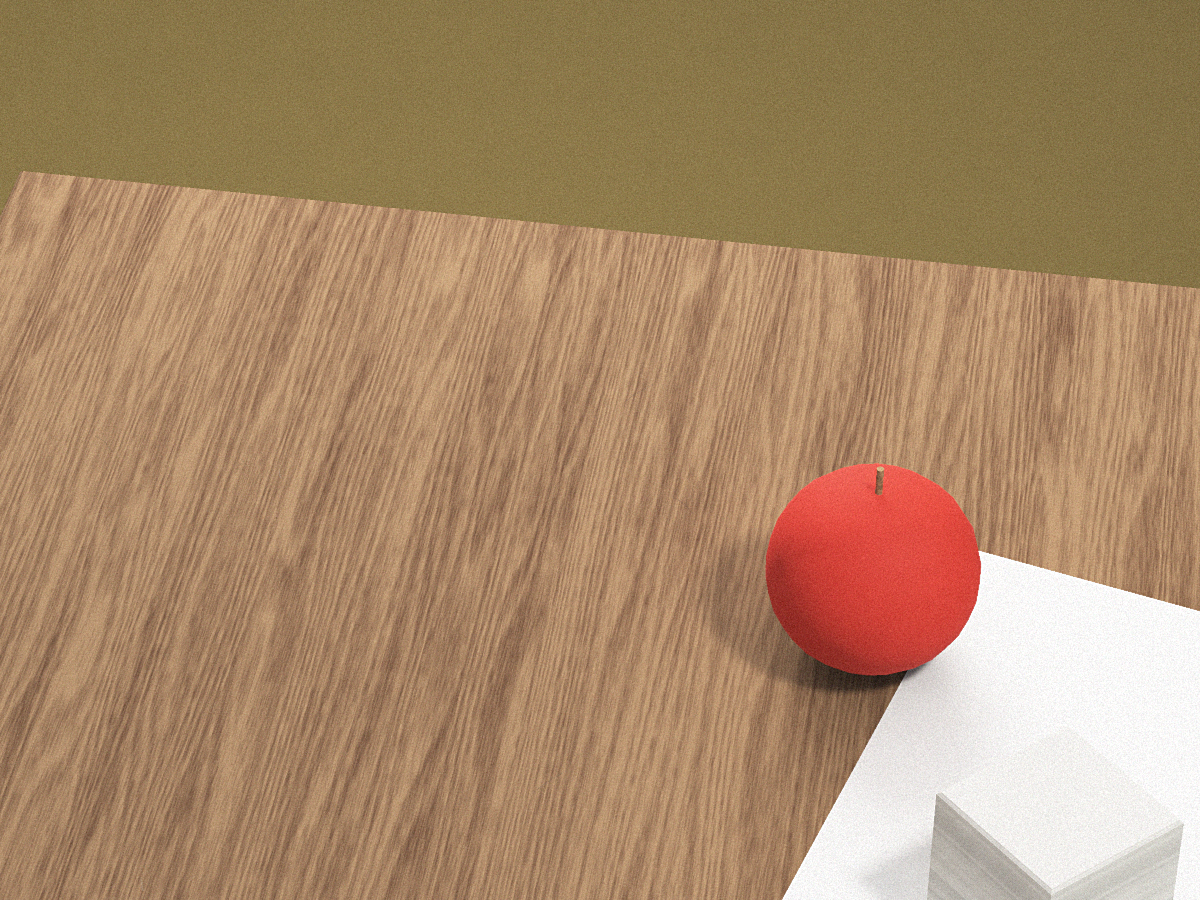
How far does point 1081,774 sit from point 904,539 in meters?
0.114

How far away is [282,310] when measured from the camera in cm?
156.3

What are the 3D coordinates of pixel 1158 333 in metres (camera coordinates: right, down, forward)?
(0.209, -0.044, 1.560)

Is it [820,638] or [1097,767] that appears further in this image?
[820,638]

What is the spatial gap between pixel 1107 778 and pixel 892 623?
0.354 feet

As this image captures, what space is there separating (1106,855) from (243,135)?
160.8 cm

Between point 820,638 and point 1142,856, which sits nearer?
point 1142,856

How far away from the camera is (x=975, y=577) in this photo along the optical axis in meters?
1.385

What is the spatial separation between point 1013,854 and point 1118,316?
0.356 m

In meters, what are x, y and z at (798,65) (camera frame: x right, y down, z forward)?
(0.136, -0.264, 2.863)

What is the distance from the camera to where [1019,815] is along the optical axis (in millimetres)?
1277

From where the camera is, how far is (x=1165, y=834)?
1274 mm

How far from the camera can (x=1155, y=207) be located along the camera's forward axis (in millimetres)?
2738

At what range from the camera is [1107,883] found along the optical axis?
4.162 feet

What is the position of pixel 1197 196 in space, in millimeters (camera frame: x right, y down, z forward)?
(394, -167, 2748)

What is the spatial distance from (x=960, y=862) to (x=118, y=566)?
33.1cm

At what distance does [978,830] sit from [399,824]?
0.195 metres

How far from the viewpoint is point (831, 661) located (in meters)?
1.387

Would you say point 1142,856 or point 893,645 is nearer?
point 1142,856

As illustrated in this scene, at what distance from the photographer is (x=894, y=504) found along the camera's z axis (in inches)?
54.11

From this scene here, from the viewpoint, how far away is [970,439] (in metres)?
1.508
